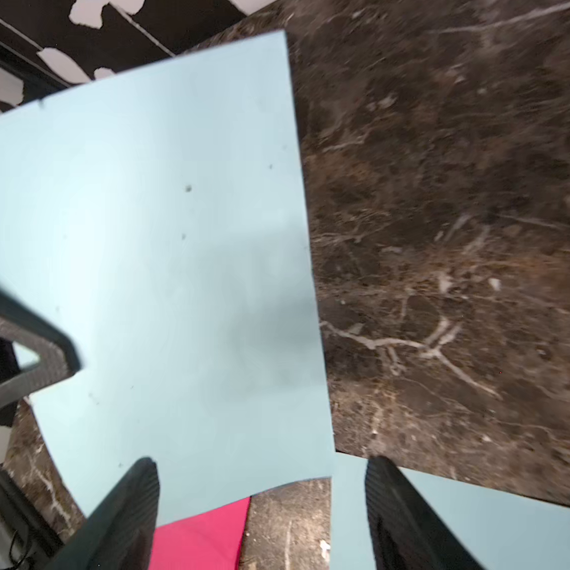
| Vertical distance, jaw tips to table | 19.5 cm |
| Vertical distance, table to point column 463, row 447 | 0.0 cm |
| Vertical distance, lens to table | 28.0 cm |
